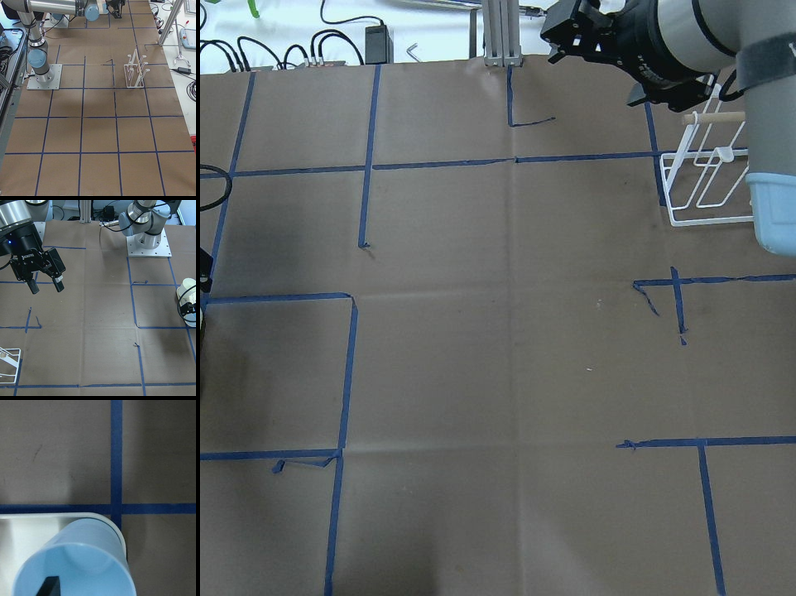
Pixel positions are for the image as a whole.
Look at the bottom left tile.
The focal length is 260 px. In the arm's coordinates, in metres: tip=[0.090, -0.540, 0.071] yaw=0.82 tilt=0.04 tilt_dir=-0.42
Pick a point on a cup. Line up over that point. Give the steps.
Cup: at (78, 576)
Spot straight below the gripper: (133, 537)
Offset right in the image: about -0.051 m
Offset up in the image: about -0.033 m
Image right, in the arm's axes = (cos(yaw), sin(yaw)) = (cos(0.82), sin(0.82)) = (0.682, 0.731)
Image up, in the arm's axes = (-sin(yaw), cos(yaw)) = (-0.731, 0.682)
Move = offset right * image right + offset up * image up = -0.051 * (0.682, 0.731) + (-0.033) * (-0.731, 0.682) = (-0.011, -0.060) m
New position = tip + move = (0.090, -0.540) + (-0.011, -0.060) = (0.079, -0.600) m
Length of the move = sqrt((-0.011)^2 + (-0.060)^2) = 0.061 m
Lined up before moving (within 0.02 m)? 0.061 >= 0.02, so no
